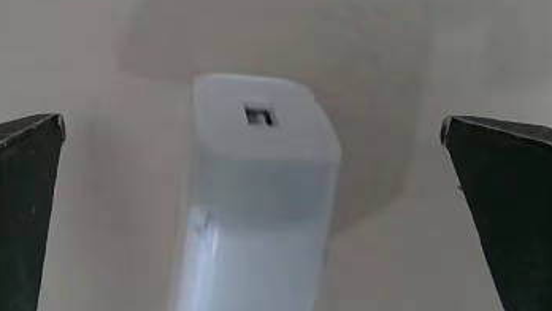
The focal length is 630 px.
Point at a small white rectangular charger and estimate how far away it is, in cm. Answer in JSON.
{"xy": [251, 240], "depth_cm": 9.8}
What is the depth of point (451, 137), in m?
0.104
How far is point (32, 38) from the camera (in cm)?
11.6
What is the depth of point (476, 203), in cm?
9.6
